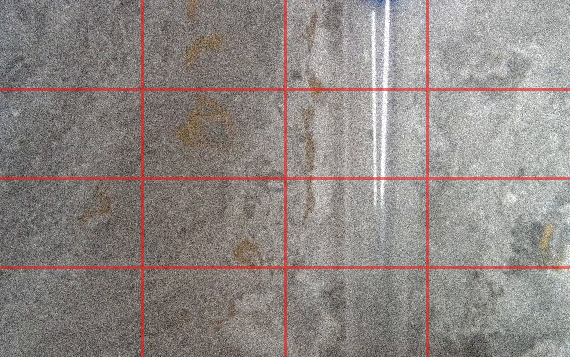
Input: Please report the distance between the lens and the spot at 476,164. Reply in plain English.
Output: It's 8.7 cm away.
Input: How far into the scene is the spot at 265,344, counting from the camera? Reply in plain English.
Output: That's 12.0 cm.
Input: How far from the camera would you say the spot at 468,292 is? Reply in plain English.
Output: Estimated at 9.4 cm.
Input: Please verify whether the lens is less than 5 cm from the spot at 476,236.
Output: no
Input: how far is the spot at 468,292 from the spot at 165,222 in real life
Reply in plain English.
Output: Somewhere around 8.3 cm.
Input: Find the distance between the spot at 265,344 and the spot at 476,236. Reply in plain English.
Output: Somewhere around 6.4 cm.
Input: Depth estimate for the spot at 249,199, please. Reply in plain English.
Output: I'd say 11.3 cm.
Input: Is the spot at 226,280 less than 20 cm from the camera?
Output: yes
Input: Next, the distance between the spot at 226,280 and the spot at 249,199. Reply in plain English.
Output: My estimate is 2.3 cm.
